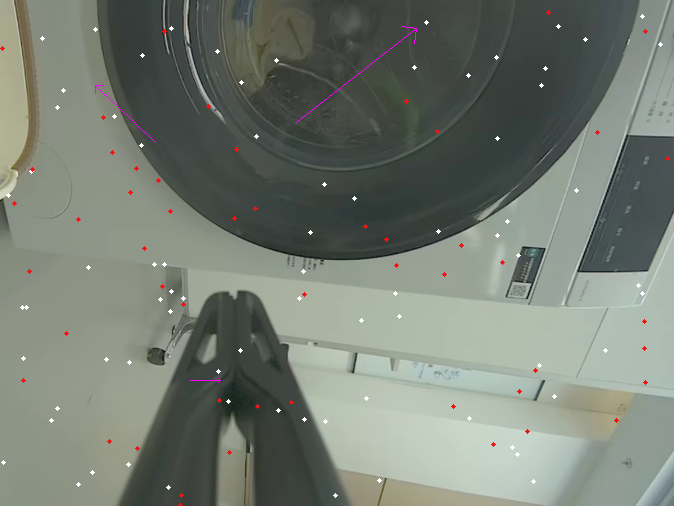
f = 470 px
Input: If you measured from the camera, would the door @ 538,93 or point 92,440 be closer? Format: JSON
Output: {"estimate": "door @ 538,93"}
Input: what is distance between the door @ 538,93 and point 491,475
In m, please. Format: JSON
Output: {"estimate_m": 4.108}
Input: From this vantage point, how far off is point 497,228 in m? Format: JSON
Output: {"estimate_m": 0.533}
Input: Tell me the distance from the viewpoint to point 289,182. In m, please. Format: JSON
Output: {"estimate_m": 0.504}
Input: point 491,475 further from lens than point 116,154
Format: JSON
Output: {"estimate": true}
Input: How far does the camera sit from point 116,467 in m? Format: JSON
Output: {"estimate_m": 1.123}
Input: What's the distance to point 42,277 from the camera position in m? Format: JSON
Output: {"estimate_m": 0.695}
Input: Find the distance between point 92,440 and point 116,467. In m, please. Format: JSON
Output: {"estimate_m": 0.211}
